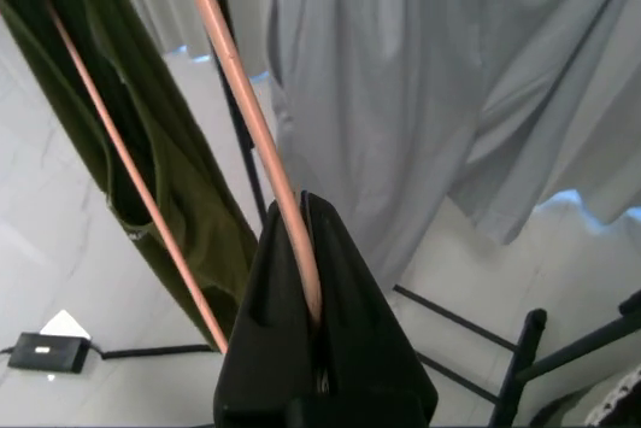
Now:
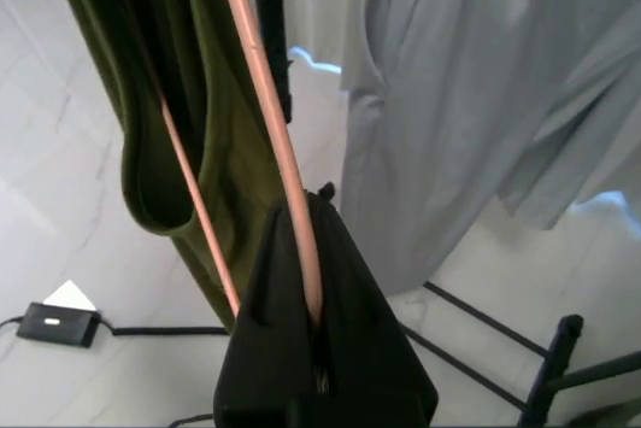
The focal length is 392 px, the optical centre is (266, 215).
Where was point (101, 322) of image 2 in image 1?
[91, 347]
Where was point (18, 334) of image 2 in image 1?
[10, 365]
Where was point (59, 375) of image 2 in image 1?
[52, 401]
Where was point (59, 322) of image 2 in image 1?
[49, 350]
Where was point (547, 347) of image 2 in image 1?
[515, 342]
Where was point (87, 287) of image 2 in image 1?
[78, 314]
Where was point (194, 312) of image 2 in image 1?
[179, 331]
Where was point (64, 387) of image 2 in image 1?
[57, 413]
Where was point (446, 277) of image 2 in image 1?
[418, 282]
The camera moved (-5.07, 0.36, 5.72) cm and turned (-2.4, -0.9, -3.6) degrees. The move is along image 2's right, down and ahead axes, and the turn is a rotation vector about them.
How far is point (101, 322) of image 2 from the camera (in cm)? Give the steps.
Same point in image 1: (91, 347)
Lens distortion: small
Without the rotation = (91, 347) rotated by (2.4, 0.9, 3.6) degrees = (93, 317)
Parallax in x = 93 - 101 = -8 px, too small to triangulate
Depth by eye ≈ 111.0 cm
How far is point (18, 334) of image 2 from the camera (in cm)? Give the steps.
Same point in image 1: (10, 365)
Lens distortion: small
Without the rotation = (10, 365) rotated by (2.4, 0.9, 3.6) degrees = (14, 329)
Parallax in y = 329 - 334 = -5 px, too small to triangulate
Depth by eye ≈ 108.3 cm
